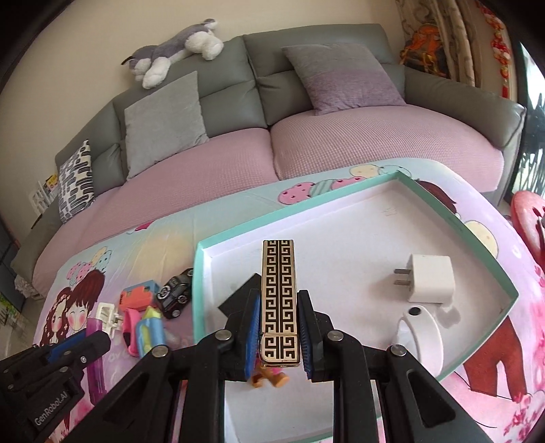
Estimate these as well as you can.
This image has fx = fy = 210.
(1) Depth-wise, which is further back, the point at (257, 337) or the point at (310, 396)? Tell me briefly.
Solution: The point at (310, 396) lies farther out.
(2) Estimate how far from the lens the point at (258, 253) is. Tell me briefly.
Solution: Approximately 24.9 cm.
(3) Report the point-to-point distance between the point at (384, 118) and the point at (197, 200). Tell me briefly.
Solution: Straight line: 58.3 cm.
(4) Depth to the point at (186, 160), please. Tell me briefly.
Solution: Around 60.7 cm.
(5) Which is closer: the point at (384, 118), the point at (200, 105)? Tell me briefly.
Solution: The point at (384, 118) is closer to the camera.
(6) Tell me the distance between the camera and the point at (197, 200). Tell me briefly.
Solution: The point at (197, 200) sits about 42.5 cm away.
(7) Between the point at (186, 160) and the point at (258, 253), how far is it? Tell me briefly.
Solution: ~52.9 cm
